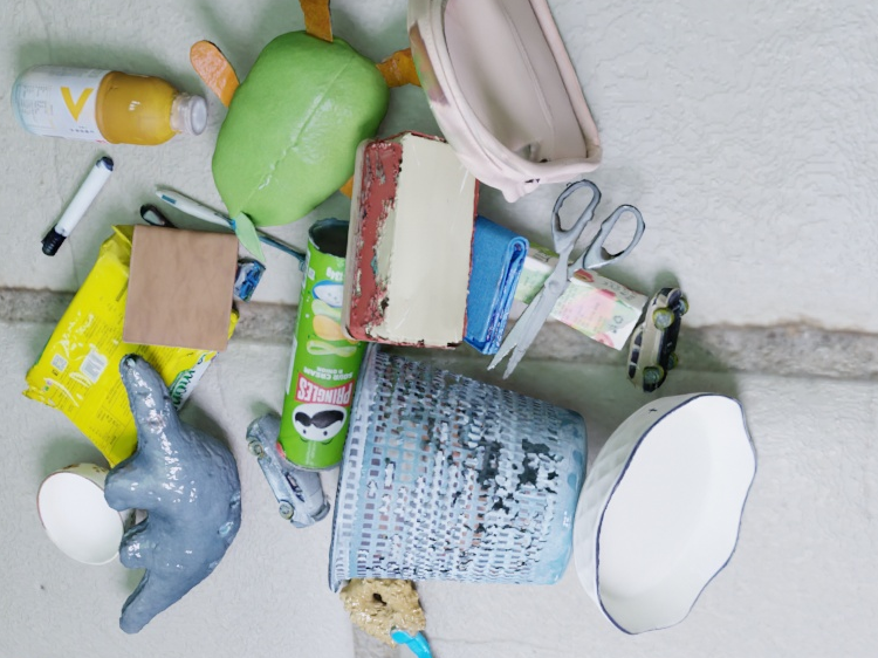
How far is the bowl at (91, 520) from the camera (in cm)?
116.8
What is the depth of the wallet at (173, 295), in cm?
101.0
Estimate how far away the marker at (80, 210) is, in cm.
108.8
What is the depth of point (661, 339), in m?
0.881
